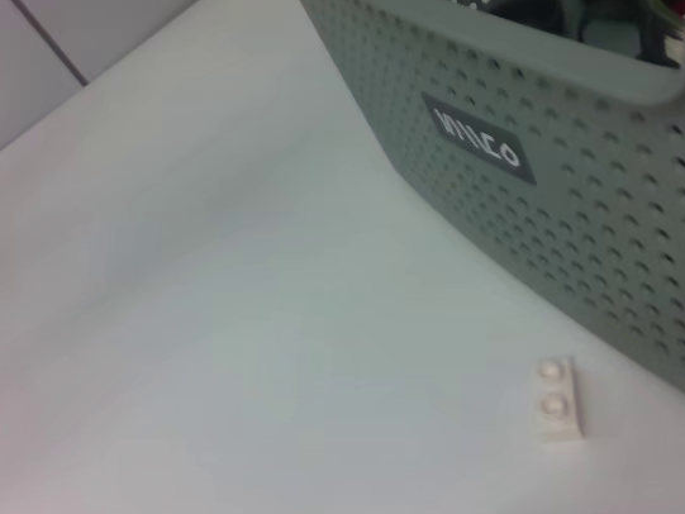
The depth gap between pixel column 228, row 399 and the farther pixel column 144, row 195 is 16.9 cm.
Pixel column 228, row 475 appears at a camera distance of 35.7 cm.
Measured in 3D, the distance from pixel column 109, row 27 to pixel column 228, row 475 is 51.0 cm.
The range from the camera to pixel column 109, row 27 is 72.2 cm.
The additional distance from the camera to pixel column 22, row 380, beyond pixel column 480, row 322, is 13.0 cm.
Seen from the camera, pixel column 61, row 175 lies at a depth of 63.7 cm.
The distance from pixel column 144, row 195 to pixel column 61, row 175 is 12.2 cm.
